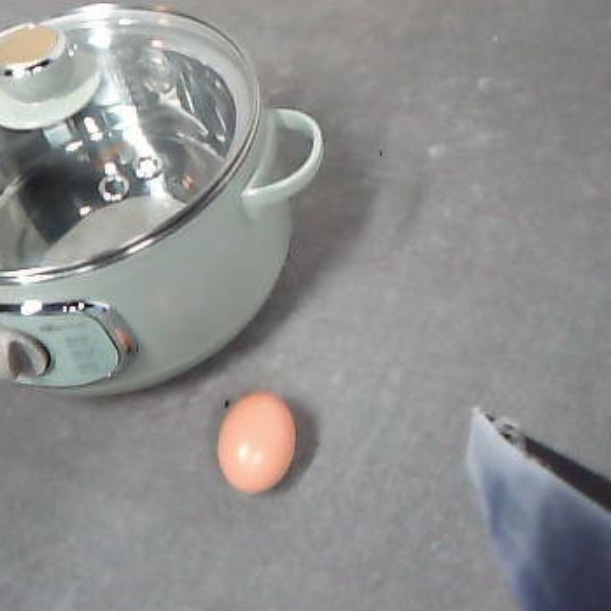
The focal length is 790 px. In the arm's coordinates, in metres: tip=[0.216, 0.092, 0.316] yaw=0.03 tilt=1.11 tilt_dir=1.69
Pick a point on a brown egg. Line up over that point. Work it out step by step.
Brown egg: pixel (259, 429)
Going straight down, the gripper lands: below the image
Gap right in the image ≈ -0.019 m
Gap up in the image ≈ 0.158 m
Image right, in the arm's axes = (cos(yaw), sin(yaw)) = (cos(0.03), sin(0.03)) = (1.000, 0.030)
Image up, in the arm's axes = (-sin(yaw), cos(yaw)) = (-0.030, 1.000)
Move = gap right · image right + gap up · image up = -0.019 · (1.000, 0.030) + 0.158 · (-0.030, 1.000) = (-0.024, 0.157) m
New position = tip + move = (0.216, 0.092) + (-0.024, 0.157) = (0.192, 0.249) m
Length of the move = √((-0.024)² + 0.157²) = 0.159 m
Already lined up (within 0.02 m)? 0.159 ≥ 0.02, so no
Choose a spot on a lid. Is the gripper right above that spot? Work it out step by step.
Lid: pixel (76, 133)
Going straight down, the gripper lands: below the image
Gap right in the image ≈ -0.131 m
Gap up in the image ≈ 0.365 m
Image right, in the arm's axes = (cos(yaw), sin(yaw)) = (cos(0.03), sin(0.03)) = (1.000, 0.030)
Image up, in the arm's axes = (-sin(yaw), cos(yaw)) = (-0.030, 1.000)
Move = gap right · image right + gap up · image up = -0.131 · (1.000, 0.030) + 0.365 · (-0.030, 1.000) = (-0.142, 0.361) m
New position = tip + move = (0.216, 0.092) + (-0.142, 0.361) = (0.074, 0.453) m
Length of the move = √((-0.142)² + 0.361²) = 0.388 m
Lined up (within 0.02 m)? 0.388 ≥ 0.02, so no
